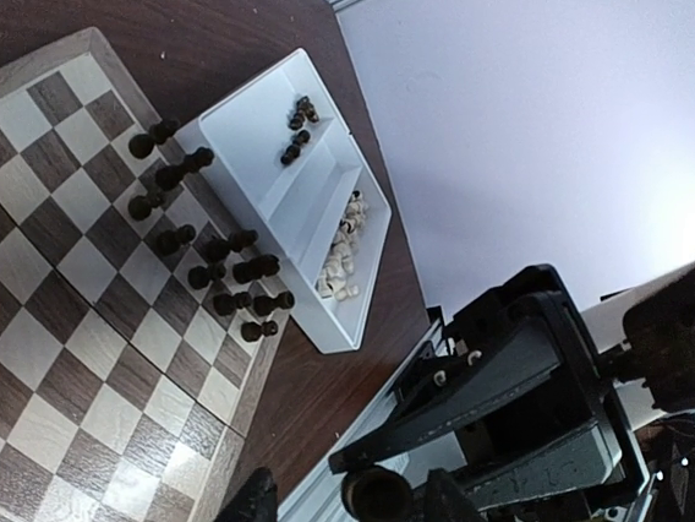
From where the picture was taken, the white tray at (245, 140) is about forty centimetres away.
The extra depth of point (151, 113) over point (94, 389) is eight centimetres.
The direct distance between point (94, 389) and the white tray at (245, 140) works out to twenty-eight centimetres.
